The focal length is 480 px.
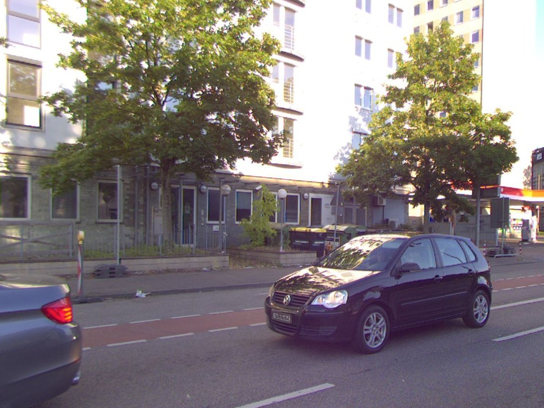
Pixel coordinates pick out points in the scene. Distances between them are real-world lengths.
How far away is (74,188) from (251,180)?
8.86 meters

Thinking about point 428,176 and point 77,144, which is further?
point 428,176

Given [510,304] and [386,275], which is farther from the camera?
[510,304]

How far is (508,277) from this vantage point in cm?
1440

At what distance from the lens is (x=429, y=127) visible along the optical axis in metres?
21.4

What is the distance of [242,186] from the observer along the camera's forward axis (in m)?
23.7

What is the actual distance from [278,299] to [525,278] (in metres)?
11.2

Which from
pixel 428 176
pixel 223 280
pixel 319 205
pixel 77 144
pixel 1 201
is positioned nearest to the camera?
pixel 223 280

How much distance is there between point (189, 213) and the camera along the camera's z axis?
23.8 metres

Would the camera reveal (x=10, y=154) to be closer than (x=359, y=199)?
Yes

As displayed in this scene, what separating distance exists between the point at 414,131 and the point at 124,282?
14.3 meters

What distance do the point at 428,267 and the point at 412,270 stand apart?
0.32 metres

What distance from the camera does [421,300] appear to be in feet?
20.6

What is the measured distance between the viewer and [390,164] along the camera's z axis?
850 inches

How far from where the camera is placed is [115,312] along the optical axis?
8.95m

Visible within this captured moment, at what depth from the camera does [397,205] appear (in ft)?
101

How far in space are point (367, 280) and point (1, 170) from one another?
52.6 feet

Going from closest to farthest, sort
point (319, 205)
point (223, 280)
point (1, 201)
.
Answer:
point (223, 280) → point (1, 201) → point (319, 205)

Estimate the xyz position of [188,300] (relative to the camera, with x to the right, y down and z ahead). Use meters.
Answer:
(-1.78, 2.00, 10.61)

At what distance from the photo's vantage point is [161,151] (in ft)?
50.2

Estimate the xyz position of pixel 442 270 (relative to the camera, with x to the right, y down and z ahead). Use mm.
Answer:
(2465, 918, 6718)

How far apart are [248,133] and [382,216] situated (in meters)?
16.1

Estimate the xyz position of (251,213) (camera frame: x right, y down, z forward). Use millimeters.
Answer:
(-813, 372, 20030)
